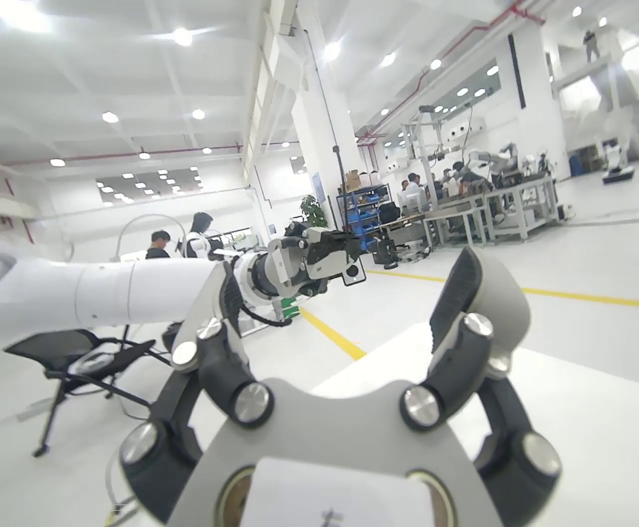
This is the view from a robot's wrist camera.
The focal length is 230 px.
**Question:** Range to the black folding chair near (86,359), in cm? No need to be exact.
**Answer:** 174 cm

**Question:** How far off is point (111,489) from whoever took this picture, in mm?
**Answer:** 1098 mm

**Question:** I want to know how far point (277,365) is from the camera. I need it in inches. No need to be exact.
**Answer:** 71 in

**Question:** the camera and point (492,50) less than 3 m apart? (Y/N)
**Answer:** N

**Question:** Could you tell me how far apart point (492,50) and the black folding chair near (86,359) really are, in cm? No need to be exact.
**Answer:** 815 cm

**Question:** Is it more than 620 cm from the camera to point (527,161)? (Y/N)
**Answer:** N

